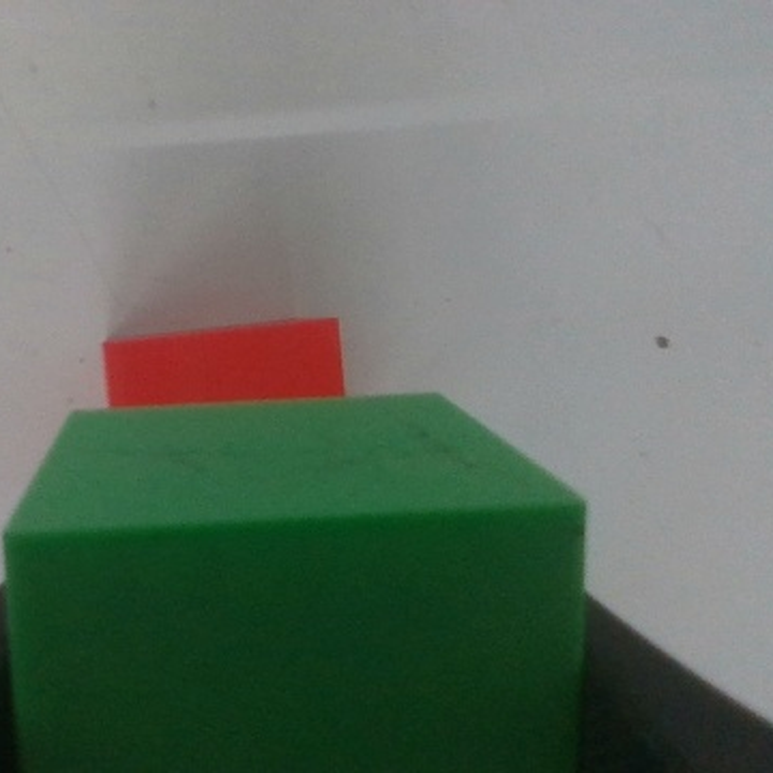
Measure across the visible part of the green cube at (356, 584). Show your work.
Actual size ≈ 5.9 cm
Opposite edges: (7, 584), (582, 584)
Size in the image = 582 - 7 = 575 px
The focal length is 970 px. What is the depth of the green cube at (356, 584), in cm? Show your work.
Distance from the camera = focal length * actual size / size in the image = 970 * 5.9 / 575 = 10.0 cm
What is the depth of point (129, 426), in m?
0.155
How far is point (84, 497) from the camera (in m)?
0.108
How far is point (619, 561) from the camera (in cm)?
27.1
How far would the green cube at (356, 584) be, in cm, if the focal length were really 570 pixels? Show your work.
Distance from the camera = focal length * actual size / size in the image = 570 * 5.9 / 575 = 5.8 cm
